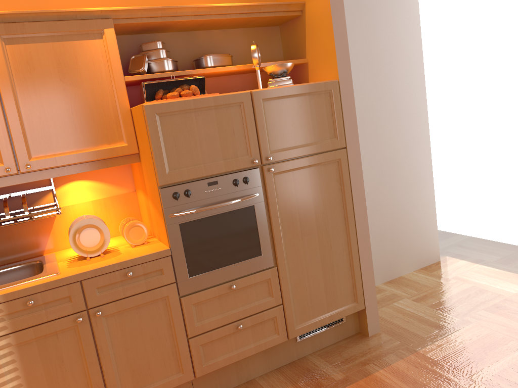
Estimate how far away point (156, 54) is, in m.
2.627
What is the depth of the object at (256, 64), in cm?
269.4
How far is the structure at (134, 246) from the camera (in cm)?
255.9
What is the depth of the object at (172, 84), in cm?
247.2
